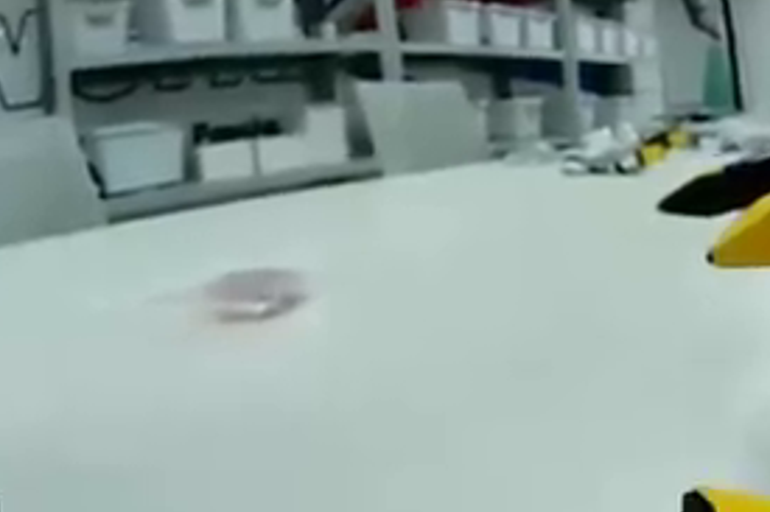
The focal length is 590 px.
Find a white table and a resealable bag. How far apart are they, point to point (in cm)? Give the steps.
White table: at (357, 468), depth ≈ 21.1 cm
Resealable bag: at (256, 297), depth ≈ 44.9 cm
Difference in the image plane ≈ 8.8 cm
Depth difference = 44.9 - 21.1 = 23.8 cm
Distance = √(difference in the image plane² + depth difference²) = √(8.8² + 23.8²) = 25.4 cm
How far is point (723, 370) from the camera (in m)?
0.247
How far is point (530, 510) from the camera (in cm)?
17.4
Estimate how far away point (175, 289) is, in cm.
49.1
